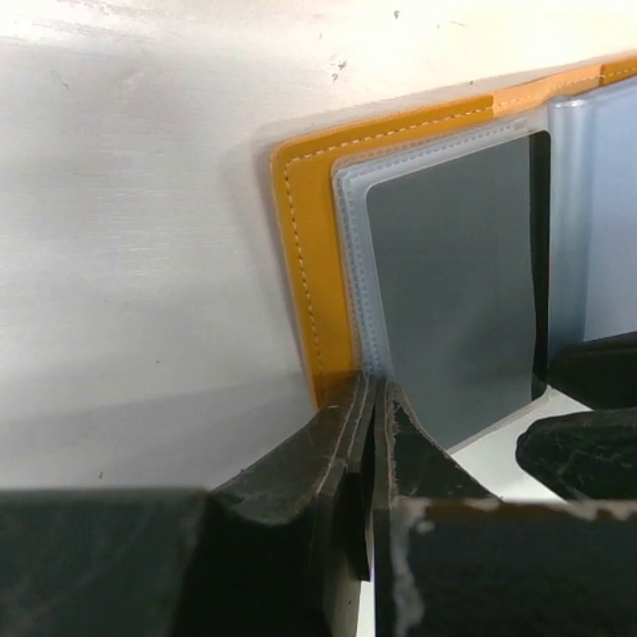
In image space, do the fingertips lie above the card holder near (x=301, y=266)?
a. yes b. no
b.

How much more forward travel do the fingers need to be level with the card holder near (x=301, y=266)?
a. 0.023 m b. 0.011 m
b.

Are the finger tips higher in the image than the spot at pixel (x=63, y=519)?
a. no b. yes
b.

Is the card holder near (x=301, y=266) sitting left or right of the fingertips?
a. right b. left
b.

